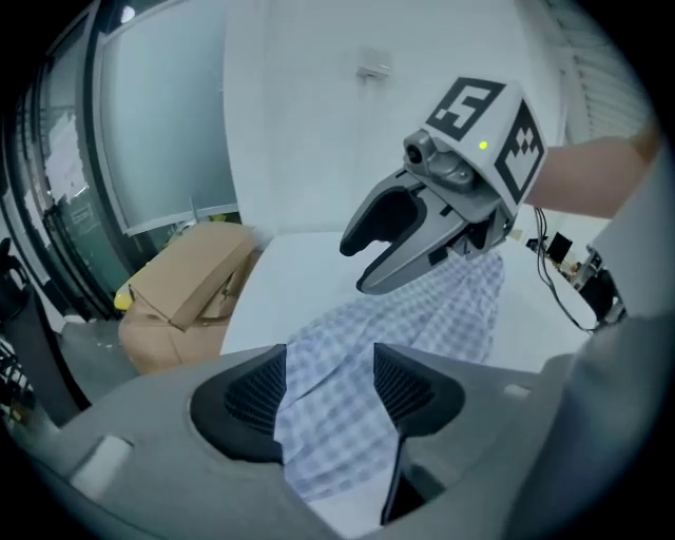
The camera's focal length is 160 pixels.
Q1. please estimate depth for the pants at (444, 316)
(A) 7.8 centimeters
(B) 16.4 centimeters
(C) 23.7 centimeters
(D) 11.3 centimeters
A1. C

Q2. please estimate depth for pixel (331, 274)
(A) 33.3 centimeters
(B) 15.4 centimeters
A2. A

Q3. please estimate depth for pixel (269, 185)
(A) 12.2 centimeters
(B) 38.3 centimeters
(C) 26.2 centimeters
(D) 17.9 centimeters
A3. B

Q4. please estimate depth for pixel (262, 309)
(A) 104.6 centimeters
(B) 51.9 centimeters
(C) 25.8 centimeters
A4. C

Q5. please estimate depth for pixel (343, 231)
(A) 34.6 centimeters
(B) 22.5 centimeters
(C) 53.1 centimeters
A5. C

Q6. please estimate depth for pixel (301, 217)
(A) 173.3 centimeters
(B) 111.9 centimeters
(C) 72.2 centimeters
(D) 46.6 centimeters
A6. D

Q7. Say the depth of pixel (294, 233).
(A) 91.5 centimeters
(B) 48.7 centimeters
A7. B

